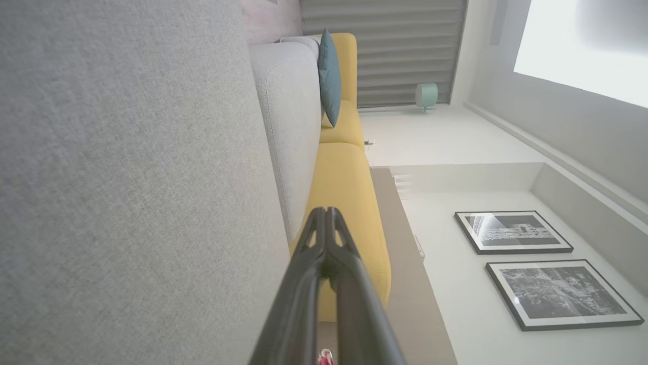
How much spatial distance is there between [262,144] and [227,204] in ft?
0.540

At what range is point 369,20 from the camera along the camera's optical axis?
3.169 metres

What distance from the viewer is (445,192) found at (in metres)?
2.187

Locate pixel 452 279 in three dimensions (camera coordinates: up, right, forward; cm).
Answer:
(-50.4, 75.5, 142.9)

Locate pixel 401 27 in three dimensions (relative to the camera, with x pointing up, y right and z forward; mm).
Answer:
(2183, 1026, 3196)

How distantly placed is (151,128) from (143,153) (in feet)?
0.062

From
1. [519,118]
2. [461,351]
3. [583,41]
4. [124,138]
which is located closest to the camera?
[124,138]

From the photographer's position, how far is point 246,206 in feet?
1.001

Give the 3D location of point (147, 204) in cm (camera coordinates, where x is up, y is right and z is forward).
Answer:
(-0.7, -11.5, 15.8)

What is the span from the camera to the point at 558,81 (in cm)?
208.4

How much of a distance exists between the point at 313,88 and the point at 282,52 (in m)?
0.343

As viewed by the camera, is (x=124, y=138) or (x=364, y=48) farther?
(x=364, y=48)

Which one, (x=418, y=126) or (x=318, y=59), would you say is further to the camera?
(x=418, y=126)

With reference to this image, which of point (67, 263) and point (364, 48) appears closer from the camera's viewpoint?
point (67, 263)

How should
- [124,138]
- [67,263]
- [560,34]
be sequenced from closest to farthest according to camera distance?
1. [67,263]
2. [124,138]
3. [560,34]

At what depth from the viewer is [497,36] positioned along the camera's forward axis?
2.882m

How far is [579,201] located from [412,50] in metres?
2.675

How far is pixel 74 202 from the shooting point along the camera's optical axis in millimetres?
115

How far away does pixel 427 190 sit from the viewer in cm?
218.7

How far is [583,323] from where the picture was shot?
1120 mm

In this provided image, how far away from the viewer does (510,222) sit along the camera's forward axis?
176.7 cm

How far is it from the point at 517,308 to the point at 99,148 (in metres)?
1.669

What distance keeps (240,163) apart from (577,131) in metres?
2.741
